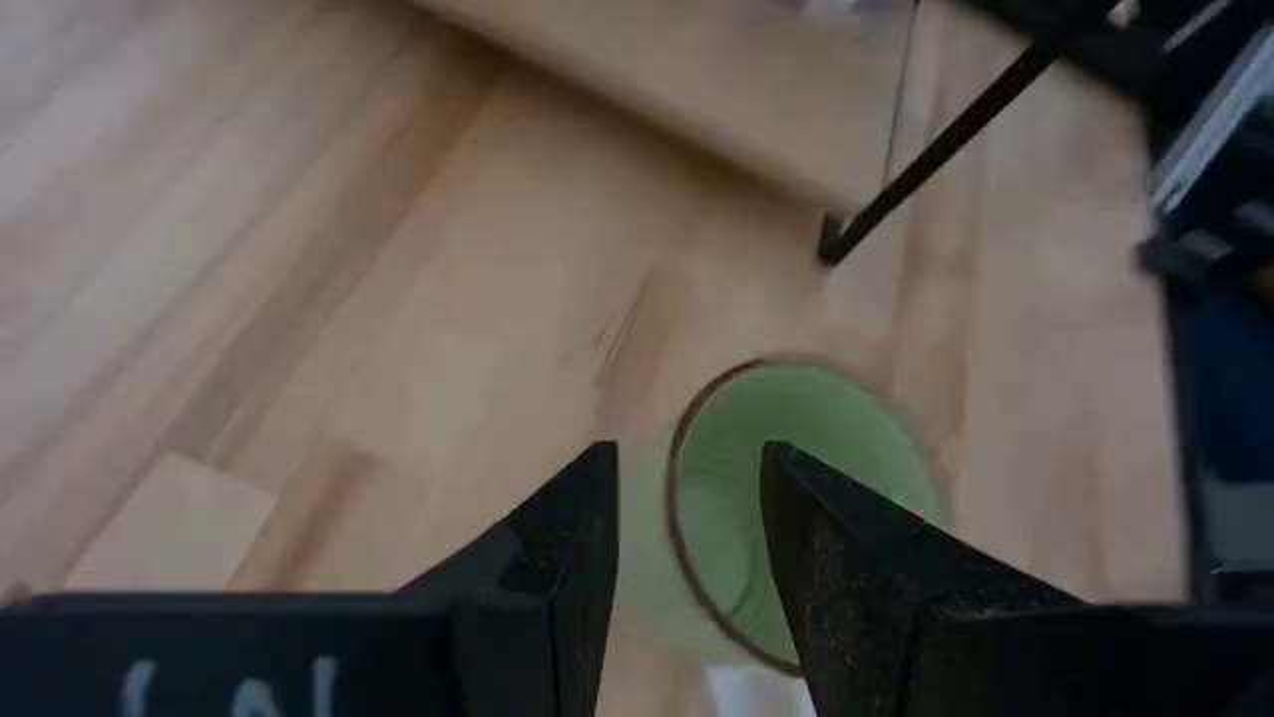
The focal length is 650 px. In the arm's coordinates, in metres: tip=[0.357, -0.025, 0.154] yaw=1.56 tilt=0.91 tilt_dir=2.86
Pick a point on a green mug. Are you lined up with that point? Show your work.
Green mug: pixel (697, 584)
Where the gripper would land if it went straight down: (534, 615)
Gap right in the image ≈ 0.021 m
Gap up in the image ≈ -0.007 m, ignoring height (the point only appears above the landing spot because of the viewpoint)
Image right, in the arm's axes = (cos(yaw), sin(yaw)) = (cos(1.56), sin(1.56)) = (0.011, 1.000)
Image up, in the arm's axes = (-sin(yaw), cos(yaw)) = (-1.000, 0.011)
Move = gap right × image right + gap up × image up = 0.021 × (0.011, 1.000) + (-0.007) × (-1.000, 0.011) = (0.007, 0.021) m
New position = tip + move = (0.357, -0.025) + (0.007, 0.021) = (0.364, -0.004) m
Distance to move = √(0.007² + 0.021²) = 0.022 m
Lined up (within 0.02 m)? 0.022 ≥ 0.02, so no
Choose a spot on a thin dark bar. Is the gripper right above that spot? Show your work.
Thin dark bar: pixel (936, 160)
Where the gripper would land if it went straight down: (534, 615)
Gap right in the image ≈ 0.141 m
Gap up in the image ≈ 0.176 m
Image right, in the arm's axes = (cos(yaw), sin(yaw)) = (cos(1.56), sin(1.56)) = (0.011, 1.000)
Image up, in the arm's axes = (-sin(yaw), cos(yaw)) = (-1.000, 0.011)
Move = gap right × image right + gap up × image up = 0.141 × (0.011, 1.000) + 0.176 × (-1.000, 0.011) = (-0.174, 0.143) m
New position = tip + move = (0.357, -0.025) + (-0.174, 0.143) = (0.183, 0.118) m
Distance to move = √((-0.174)² + 0.143²) = 0.225 m
Lined up (within 0.02 m)? 0.225 ≥ 0.02, so no
